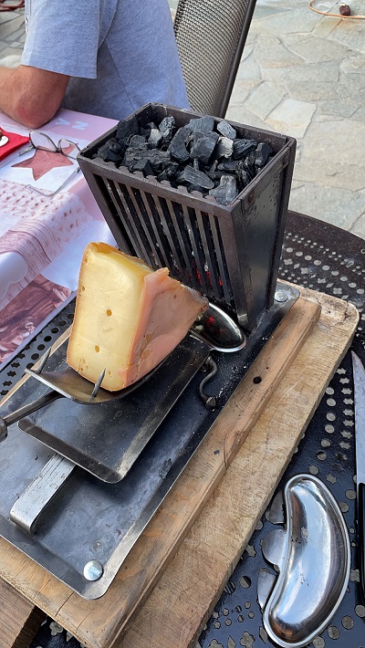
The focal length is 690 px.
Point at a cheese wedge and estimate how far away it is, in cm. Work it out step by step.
Pixel: (127, 318)
Edge pixels: (94, 381), (149, 266)
Size in pixels = sqrt((149 - 94)**2 + (381 - 266)**2) = 127 px
Physical size ~ 11.8 cm
Depth = focal length * physical size / size in pixels = 690 * 11.8 / 127 = 64.1 cm
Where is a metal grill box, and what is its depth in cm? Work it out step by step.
Pixel: (200, 221)
Edge pixels: (79, 155), (278, 263)
Size in pixels = sqrt((278 - 79)**2 + (263 - 155)**2) = 226 px
Physical size ~ 22.0 cm
Depth = focal length * physical size / size in pixels = 690 * 22.0 / 226 = 67.2 cm
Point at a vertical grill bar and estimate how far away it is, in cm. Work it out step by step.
Pixel: (195, 249)
Edge pixels: (184, 204), (205, 294)
Size in pixels = sqrt((205 - 184)**2 + (294 - 204)**2) = 92 px
Physical size ~ 8.9 cm
Depth = focal length * physical size / size in pixels = 690 * 8.9 / 92 = 66.8 cm
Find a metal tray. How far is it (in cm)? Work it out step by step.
Pixel: (113, 419)
Edge pixels: (53, 448), (208, 353)
Size in pixels = sqrt((208 - 53)**2 + (448 - 353)**2) = 182 px
Physical size ~ 17.6 cm
Depth = focal length * physical size / size in pixels = 690 * 17.6 / 182 = 66.7 cm
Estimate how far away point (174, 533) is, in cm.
63.7
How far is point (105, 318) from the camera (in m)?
0.632
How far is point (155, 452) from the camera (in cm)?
66.2
